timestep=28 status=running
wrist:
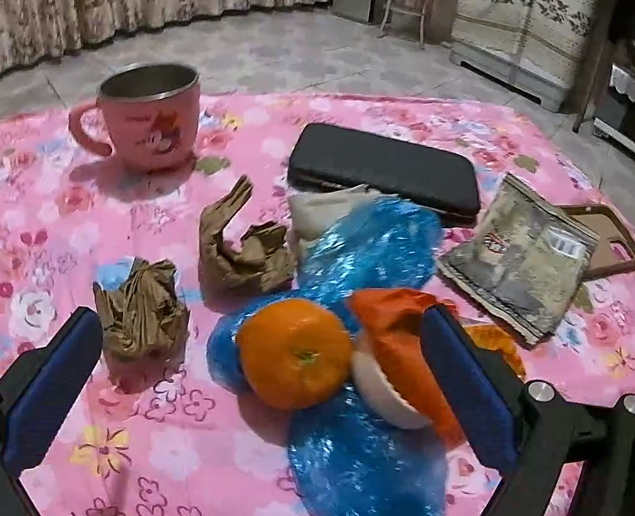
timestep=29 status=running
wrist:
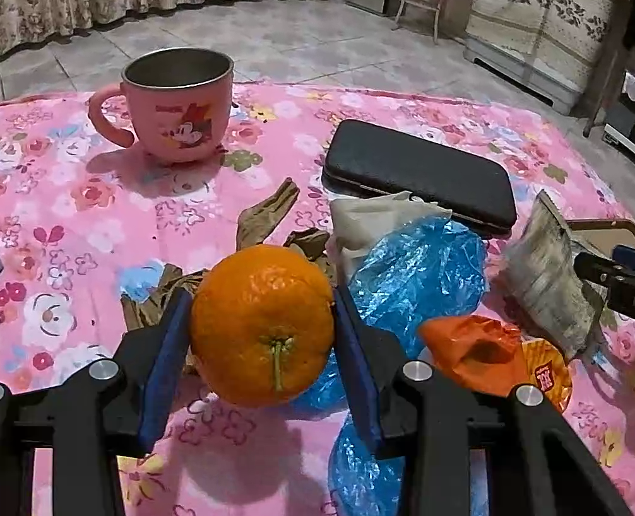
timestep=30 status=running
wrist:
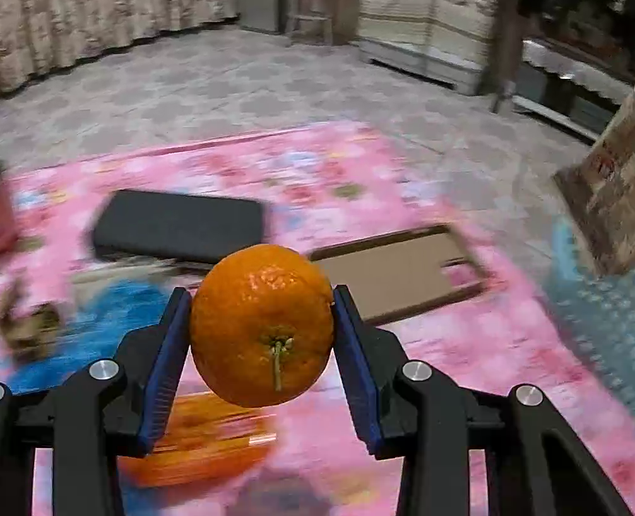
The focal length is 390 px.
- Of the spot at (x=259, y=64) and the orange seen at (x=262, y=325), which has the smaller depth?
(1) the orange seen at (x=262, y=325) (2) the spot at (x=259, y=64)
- 1
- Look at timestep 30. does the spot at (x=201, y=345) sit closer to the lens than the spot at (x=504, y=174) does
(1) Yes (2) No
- 1
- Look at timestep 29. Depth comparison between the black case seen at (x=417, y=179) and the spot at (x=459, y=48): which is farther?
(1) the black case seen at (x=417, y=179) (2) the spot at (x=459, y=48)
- 2
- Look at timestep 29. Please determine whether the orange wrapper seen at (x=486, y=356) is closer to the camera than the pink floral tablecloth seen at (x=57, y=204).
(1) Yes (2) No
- 1
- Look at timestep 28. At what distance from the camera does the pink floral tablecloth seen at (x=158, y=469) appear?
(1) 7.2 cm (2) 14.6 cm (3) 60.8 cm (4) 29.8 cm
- 2
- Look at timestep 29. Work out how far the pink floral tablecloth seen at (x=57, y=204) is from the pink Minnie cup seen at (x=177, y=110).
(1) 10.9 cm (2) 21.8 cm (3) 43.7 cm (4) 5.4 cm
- 1
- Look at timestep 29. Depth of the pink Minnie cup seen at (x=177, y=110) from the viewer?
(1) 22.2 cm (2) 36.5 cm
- 1
